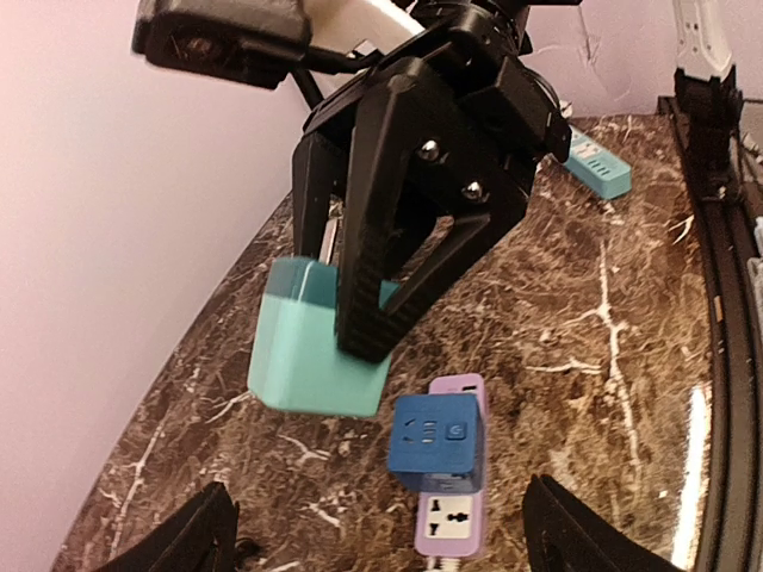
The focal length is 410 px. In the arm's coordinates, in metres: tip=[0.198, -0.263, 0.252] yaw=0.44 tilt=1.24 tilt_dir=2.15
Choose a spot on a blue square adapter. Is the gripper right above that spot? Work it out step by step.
Blue square adapter: pixel (435, 447)
Spot straight below the gripper: (497, 571)
Offset right in the image ≈ -0.020 m
Offset up in the image ≈ 0.080 m
Image right, in the arm's axes = (cos(yaw), sin(yaw)) = (cos(0.44), sin(0.44)) = (0.905, 0.426)
Image up, in the arm's axes = (-sin(yaw), cos(yaw)) = (-0.426, 0.905)
Move = offset right × image right + offset up × image up = -0.020 × (0.905, 0.426) + 0.080 × (-0.426, 0.905) = (-0.052, 0.064) m
New position = tip + move = (0.198, -0.263) + (-0.052, 0.064) = (0.146, -0.199) m
Distance to move = √((-0.052)² + 0.064²) = 0.082 m
Lined up (within 0.02 m)? 0.082 ≥ 0.02, so no
